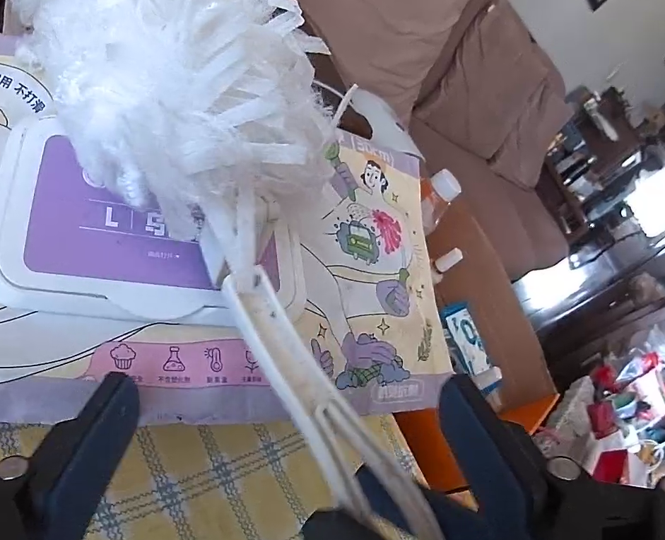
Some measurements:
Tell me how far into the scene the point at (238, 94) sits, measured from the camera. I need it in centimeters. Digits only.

10.1

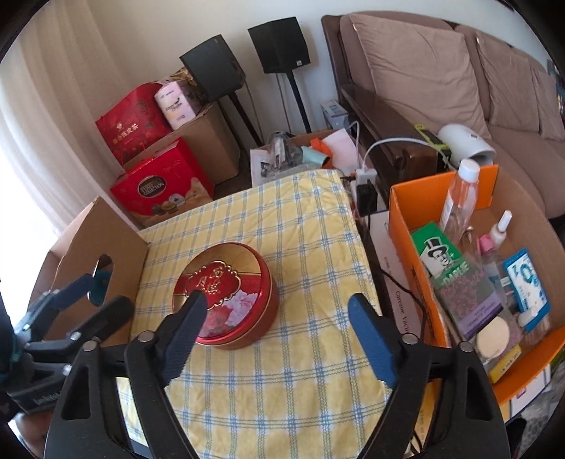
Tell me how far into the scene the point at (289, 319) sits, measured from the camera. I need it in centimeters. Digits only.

21.0

